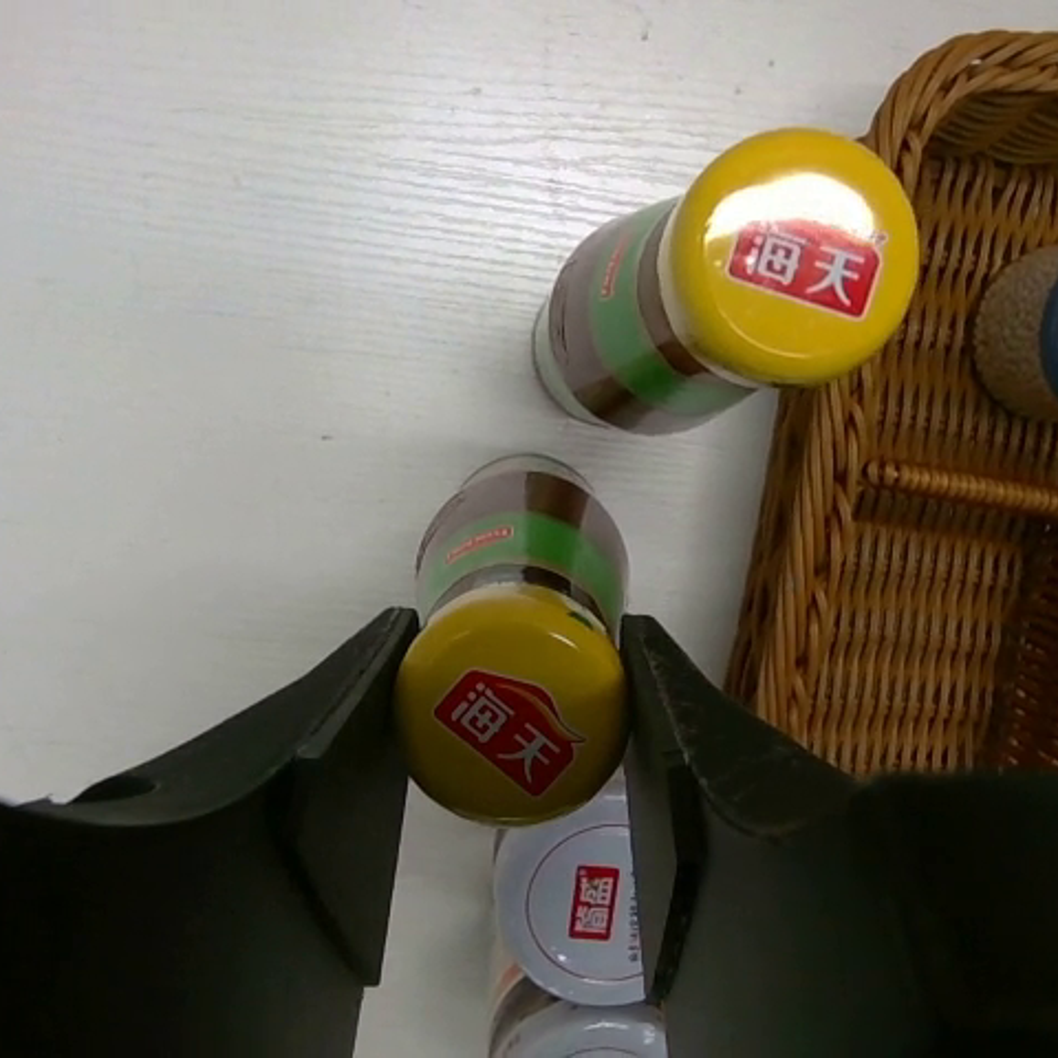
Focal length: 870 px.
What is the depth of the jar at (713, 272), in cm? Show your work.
Physical size ≈ 2.9 cm
Edges: (670, 200), (782, 385)
Apparent size = √((782 - 670)² + (385 - 200)²) = 216 px
Distance from the camera = focal length · physical size / apparent size = 870 · 2.9 / 216 = 11.7 cm
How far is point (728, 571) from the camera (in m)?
0.309
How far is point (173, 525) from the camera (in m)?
0.294
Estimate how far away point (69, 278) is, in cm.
28.1
